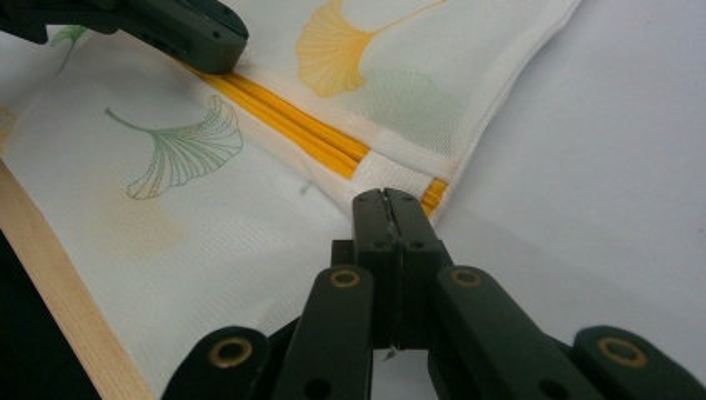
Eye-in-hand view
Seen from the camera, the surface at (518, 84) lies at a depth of 0.120 m.
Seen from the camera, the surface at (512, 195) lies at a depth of 0.107 m.
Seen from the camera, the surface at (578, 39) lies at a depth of 0.121 m.
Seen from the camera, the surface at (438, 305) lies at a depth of 0.065 m.
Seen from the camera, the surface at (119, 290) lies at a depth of 0.135 m.
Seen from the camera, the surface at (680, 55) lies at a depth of 0.110 m.
